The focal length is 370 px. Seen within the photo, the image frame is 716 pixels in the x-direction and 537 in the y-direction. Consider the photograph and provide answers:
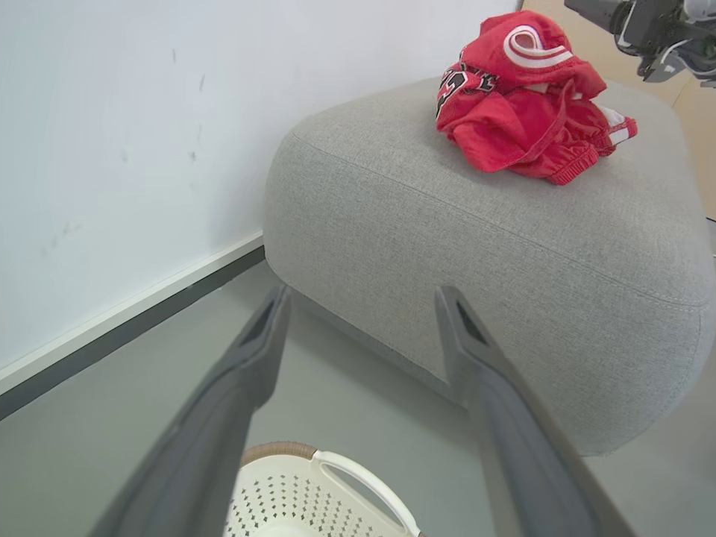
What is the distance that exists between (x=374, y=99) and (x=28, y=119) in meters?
0.410

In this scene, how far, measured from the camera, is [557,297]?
34.0 centimetres

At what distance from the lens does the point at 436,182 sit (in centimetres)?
39.3

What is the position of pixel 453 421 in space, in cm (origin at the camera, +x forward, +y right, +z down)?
(53.0, 14.7, 23.3)

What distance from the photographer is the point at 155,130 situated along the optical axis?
1.492 feet

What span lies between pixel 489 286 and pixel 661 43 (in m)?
0.250

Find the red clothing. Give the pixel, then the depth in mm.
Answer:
(523, 98), 380 mm

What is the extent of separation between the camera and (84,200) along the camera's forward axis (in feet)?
1.375

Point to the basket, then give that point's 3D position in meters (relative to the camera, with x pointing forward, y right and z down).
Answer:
[331,477], at (0.334, -0.025, 0.203)

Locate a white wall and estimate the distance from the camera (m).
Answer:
(31, 186), 0.370 m

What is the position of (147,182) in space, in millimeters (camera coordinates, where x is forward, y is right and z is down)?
(474, -277, -114)

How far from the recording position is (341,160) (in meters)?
0.429

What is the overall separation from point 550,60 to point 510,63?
3.9 cm

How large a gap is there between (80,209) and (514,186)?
0.499 meters

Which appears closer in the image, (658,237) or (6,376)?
(658,237)

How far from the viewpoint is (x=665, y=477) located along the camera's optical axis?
0.493m

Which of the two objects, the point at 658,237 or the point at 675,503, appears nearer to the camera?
the point at 658,237

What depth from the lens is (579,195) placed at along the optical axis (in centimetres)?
37.4

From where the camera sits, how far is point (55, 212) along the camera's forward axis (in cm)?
39.8

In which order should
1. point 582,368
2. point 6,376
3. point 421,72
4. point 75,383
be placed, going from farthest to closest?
point 421,72
point 75,383
point 6,376
point 582,368

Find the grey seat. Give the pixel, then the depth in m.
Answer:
(479,238), 0.367 m
